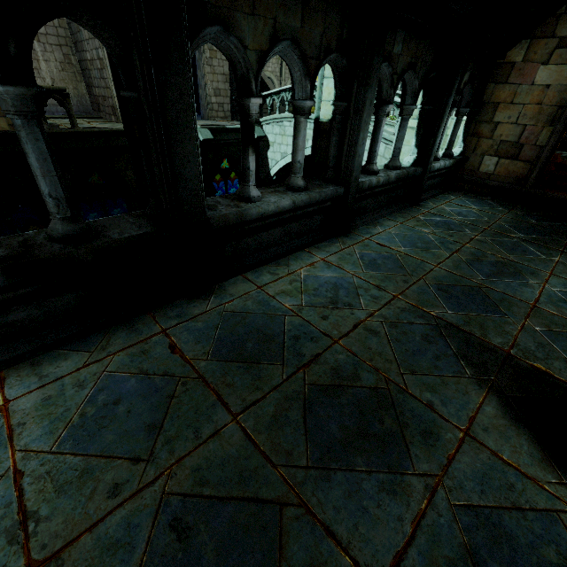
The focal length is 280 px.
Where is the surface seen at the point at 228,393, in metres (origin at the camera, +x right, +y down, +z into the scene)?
(-0.50, 1.00, 2.56)

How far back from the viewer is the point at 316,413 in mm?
2453

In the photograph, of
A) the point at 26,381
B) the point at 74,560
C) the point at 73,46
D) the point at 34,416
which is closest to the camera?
the point at 74,560

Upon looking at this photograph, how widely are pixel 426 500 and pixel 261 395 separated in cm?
142

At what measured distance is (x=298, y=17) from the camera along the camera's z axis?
336cm

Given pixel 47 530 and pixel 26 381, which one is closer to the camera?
pixel 47 530

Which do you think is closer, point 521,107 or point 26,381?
point 26,381

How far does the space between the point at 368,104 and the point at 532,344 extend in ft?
13.2

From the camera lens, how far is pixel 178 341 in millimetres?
3059

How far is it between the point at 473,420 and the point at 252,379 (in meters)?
1.98

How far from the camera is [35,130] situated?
7.53 ft

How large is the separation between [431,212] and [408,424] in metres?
6.23

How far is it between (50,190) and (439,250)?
5.74 meters

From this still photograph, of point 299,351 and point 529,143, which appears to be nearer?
point 299,351

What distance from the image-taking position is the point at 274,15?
316cm

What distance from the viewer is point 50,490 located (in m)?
1.89

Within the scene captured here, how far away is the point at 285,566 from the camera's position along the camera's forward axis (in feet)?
5.41

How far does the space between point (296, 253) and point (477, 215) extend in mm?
5313

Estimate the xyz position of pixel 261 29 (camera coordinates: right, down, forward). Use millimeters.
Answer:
(-240, -2807, 3135)

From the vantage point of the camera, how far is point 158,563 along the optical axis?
1.63 metres

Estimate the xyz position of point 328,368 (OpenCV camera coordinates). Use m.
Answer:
(0.45, 0.86, 2.87)

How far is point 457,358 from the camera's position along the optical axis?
3074 millimetres

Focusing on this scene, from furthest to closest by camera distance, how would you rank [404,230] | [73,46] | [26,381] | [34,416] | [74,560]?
1. [73,46]
2. [404,230]
3. [26,381]
4. [34,416]
5. [74,560]
